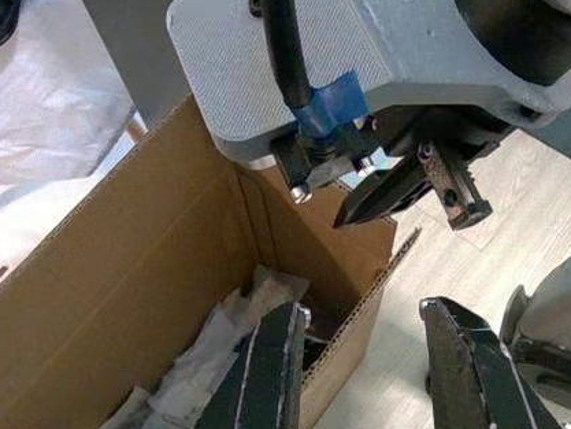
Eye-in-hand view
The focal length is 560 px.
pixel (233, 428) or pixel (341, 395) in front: pixel (233, 428)
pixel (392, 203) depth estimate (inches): 10
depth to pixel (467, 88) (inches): 6
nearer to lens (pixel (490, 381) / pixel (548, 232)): pixel (490, 381)
